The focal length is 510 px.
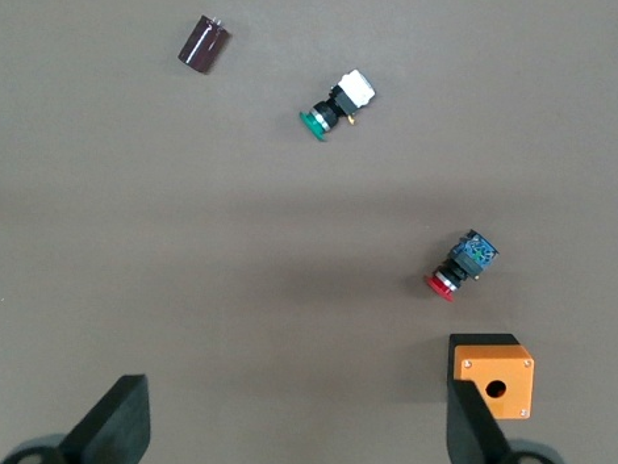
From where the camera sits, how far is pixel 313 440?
63.9cm

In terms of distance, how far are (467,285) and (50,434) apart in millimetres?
542

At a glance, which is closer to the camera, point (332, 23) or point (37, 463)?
point (37, 463)

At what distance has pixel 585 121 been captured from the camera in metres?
0.528

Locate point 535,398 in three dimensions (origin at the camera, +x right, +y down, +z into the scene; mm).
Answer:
(274, 201, 608)

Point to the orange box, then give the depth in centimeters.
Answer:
(493, 376), 53.8 centimeters

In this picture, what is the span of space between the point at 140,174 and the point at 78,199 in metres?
0.078

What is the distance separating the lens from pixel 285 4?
0.520 m

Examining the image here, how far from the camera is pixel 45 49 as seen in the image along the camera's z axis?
1.791 feet

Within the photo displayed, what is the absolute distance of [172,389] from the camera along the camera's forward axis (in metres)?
0.633

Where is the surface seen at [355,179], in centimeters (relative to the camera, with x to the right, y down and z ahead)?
(5.2, -5.9, 55.9)

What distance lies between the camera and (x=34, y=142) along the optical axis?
57.1 cm

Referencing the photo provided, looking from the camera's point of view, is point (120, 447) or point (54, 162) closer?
point (120, 447)

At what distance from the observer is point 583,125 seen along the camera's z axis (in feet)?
1.736

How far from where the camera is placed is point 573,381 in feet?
1.970

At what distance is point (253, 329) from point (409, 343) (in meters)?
0.185

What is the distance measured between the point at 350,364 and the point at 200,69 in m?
0.375

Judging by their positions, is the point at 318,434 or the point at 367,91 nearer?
the point at 367,91
